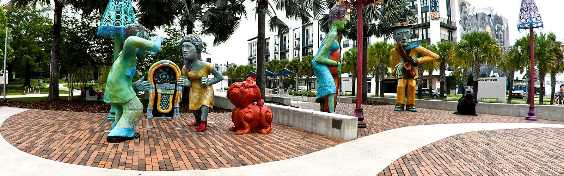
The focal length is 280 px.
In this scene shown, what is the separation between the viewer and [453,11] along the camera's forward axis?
123ft

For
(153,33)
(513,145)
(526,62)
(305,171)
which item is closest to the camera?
(305,171)

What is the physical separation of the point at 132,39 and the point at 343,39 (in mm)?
42231

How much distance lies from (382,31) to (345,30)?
2.27 meters

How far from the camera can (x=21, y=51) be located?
2525 cm

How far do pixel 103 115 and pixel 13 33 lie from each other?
85.2 feet

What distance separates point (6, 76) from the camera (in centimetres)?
1141

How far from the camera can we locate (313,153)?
4297 mm

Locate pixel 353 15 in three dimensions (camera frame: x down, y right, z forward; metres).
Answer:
(-4.26, 4.17, 16.50)

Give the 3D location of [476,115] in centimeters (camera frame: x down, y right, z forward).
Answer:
(105, 747, 1080)

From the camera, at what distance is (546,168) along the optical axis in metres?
3.81

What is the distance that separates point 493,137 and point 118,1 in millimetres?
9109

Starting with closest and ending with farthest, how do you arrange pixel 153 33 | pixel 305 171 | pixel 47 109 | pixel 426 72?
pixel 305 171
pixel 47 109
pixel 153 33
pixel 426 72

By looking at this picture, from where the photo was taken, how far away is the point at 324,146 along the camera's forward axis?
4879mm

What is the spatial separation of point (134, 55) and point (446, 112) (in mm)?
12177

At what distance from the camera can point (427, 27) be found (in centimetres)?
3569

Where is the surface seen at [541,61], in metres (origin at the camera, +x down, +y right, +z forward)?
(-1.59, 15.58, 16.83)

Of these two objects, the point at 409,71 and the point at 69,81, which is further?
the point at 69,81

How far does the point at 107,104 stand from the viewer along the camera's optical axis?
40.6 feet

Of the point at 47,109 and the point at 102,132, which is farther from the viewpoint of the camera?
the point at 47,109

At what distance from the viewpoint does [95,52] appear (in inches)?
528

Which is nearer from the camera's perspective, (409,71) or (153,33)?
(409,71)

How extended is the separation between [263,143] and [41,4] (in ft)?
45.8
